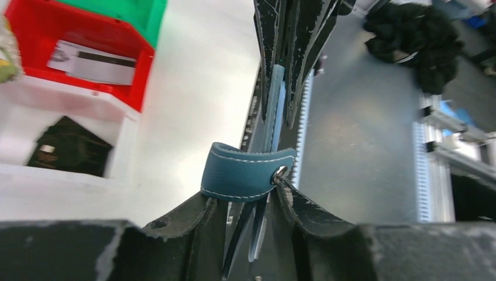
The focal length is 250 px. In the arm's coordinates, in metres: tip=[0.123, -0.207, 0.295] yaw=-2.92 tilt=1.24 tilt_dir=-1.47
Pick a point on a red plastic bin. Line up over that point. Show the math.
Red plastic bin: at (47, 21)
Spot straight below the gripper: (248, 172)
Error right in the picture: about -0.233 m
Error up in the picture: about 0.261 m
Picture right, in the arm's axes = (cos(yaw), sin(yaw)) = (cos(-2.92), sin(-2.92)) = (-0.976, -0.220)
Picture up, in the arm's axes = (-sin(yaw), cos(yaw)) = (0.220, -0.976)
Move = error right * picture right + error up * picture up = -0.233 * (-0.976, -0.220) + 0.261 * (0.220, -0.976) = (0.285, -0.203) m
New position = tip + move = (0.123, -0.207) + (0.285, -0.203) = (0.408, -0.410) m
Distance to move = sqrt(0.285^2 + (-0.203)^2) = 0.350 m
Lined up to begin with (within 0.02 m)? 0.350 >= 0.02, so no
